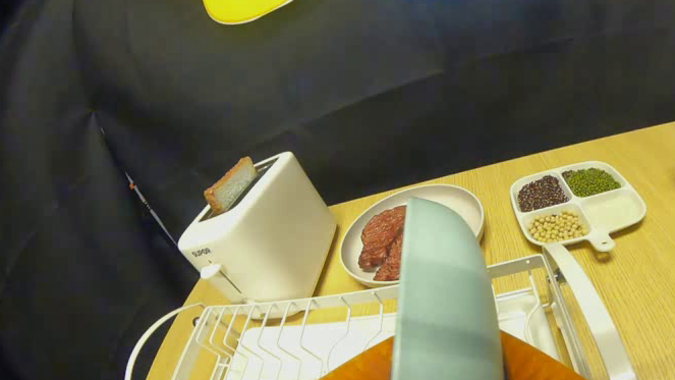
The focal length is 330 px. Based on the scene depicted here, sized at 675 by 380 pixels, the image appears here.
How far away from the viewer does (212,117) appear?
2.264ft

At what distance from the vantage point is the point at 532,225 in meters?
0.345

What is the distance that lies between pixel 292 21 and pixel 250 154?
1.054 feet

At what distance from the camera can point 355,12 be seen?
541 millimetres

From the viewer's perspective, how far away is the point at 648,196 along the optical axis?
291 millimetres

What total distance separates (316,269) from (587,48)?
0.667 metres

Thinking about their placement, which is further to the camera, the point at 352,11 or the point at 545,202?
the point at 352,11

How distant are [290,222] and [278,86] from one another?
0.363m

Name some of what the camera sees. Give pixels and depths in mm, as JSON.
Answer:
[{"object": "white toaster", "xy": [260, 232], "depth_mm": 356}, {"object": "plate", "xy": [443, 355], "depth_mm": 82}, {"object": "dish rack", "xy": [249, 344], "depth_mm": 378}]

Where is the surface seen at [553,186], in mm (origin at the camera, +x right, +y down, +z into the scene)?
(289, -7, 384)

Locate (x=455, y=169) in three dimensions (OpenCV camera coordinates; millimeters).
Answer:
(238, -49, 647)

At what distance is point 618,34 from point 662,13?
0.485ft

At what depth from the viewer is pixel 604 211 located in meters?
0.301

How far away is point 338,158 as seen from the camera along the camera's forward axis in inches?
26.85

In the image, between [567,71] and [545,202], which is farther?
[567,71]

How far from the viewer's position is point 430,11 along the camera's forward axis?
513 millimetres

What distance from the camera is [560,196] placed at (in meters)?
0.361

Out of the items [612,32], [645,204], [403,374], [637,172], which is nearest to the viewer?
[403,374]
